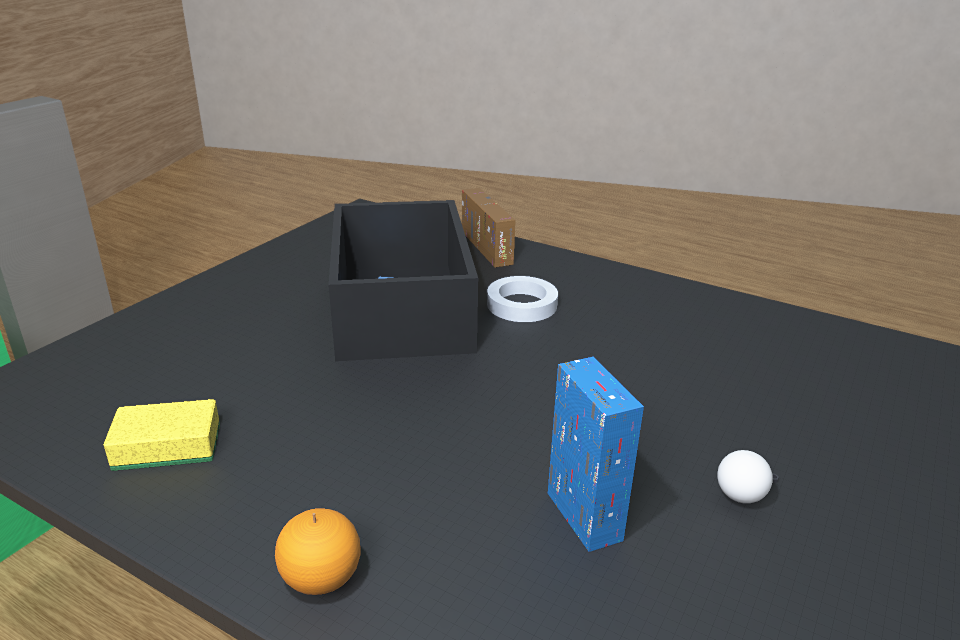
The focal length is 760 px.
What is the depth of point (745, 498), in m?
0.811
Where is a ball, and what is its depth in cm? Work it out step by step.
Pixel: (745, 476)
Edges: (727, 494), (763, 458)
Size in pixels = sqrt((763 - 727)**2 + (494 - 458)**2) = 51 px
Physical size ~ 5.5 cm
Distance = focal length * physical size / size in pixels = 760 * 5.5 / 51 = 82.0 cm
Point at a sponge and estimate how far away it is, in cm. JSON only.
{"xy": [162, 435], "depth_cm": 85.8}
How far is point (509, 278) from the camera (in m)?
1.254
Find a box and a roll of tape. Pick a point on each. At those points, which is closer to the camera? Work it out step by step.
Box: pixel (593, 451), depth ~ 72.0 cm
Roll of tape: pixel (518, 308), depth ~ 116.6 cm
Depths: 72.0 < 116.6
Closer: box
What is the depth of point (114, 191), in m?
4.215
